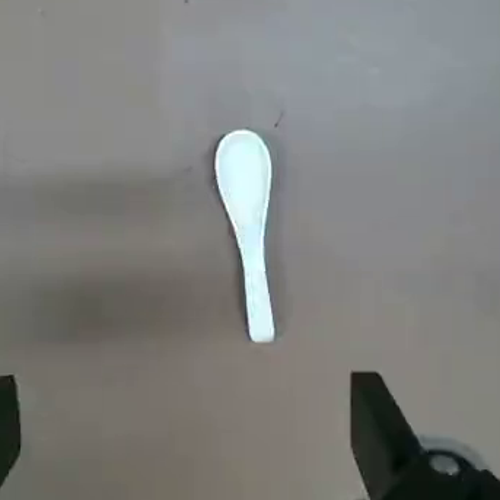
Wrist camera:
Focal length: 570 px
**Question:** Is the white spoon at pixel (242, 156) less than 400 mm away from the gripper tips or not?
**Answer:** Yes

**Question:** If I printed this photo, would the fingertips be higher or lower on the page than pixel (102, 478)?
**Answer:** Higher

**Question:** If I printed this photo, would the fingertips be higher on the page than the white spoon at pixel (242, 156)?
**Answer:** No

